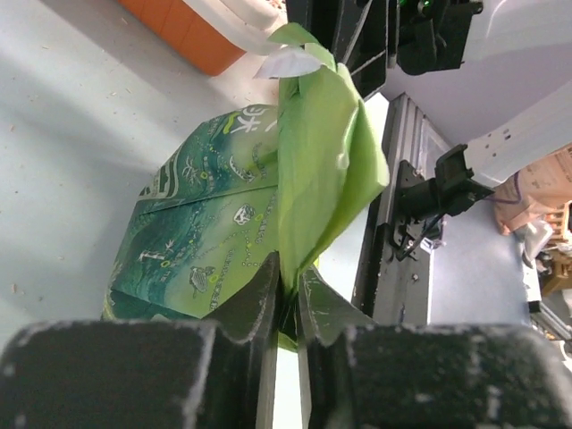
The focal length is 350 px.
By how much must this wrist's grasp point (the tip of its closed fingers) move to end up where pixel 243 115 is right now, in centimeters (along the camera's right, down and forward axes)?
(-3.3, -9.6, 11.8)

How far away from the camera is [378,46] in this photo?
243mm

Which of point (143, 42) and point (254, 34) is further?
point (143, 42)

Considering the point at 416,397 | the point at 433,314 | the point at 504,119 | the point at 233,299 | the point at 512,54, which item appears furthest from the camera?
the point at 504,119

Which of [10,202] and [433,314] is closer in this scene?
[10,202]

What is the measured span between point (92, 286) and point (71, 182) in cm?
9.7

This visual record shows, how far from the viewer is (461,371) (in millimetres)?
32

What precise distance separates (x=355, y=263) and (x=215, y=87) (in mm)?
305

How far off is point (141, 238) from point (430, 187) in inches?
18.29

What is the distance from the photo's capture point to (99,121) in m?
0.348

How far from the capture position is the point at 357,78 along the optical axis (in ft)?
0.819

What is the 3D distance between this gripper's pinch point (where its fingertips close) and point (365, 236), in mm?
406

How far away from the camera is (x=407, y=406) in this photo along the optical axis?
0.030 m

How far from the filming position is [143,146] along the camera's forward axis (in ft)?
1.205

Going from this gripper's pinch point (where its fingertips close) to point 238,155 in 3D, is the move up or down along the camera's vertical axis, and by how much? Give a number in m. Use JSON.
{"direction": "up", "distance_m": 0.061}

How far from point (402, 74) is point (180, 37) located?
0.544m

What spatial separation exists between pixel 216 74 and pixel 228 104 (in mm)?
39

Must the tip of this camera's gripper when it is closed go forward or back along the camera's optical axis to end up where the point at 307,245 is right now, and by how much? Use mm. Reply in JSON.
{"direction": "back", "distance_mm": 43}

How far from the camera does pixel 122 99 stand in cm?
37.1

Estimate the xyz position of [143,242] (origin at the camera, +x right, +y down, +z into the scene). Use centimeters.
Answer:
(-11.0, 1.9, 26.4)

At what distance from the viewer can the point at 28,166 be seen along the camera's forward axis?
298mm

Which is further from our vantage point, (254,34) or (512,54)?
(512,54)

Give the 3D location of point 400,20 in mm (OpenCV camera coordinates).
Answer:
(98, -173, 304)

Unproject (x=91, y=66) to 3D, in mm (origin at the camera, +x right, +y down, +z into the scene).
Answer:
(-207, -158, 362)

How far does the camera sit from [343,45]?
21.5cm

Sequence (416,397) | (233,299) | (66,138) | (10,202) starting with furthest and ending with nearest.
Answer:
(66,138), (10,202), (233,299), (416,397)

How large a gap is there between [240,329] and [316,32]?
0.211m
